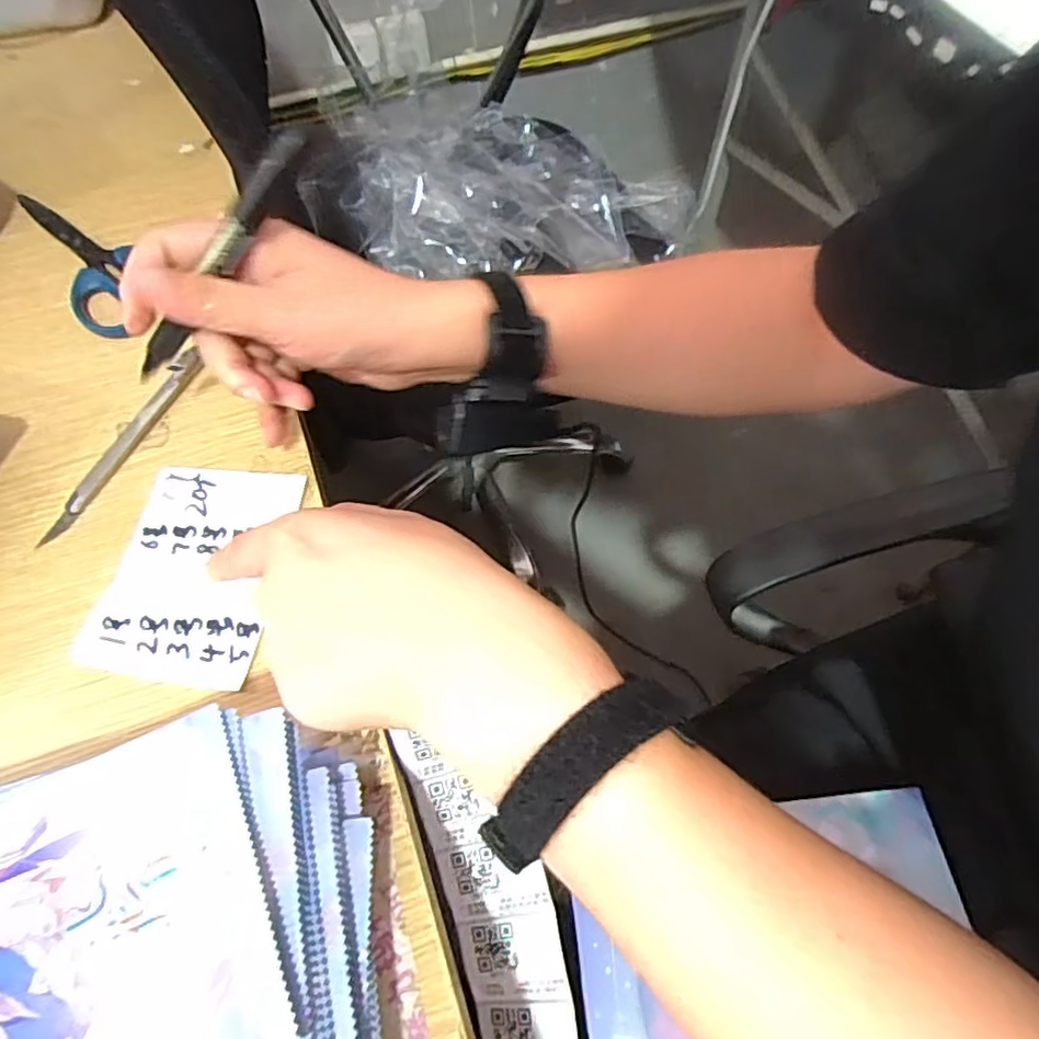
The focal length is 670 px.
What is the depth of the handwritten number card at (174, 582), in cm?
34.7
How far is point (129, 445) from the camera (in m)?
0.386
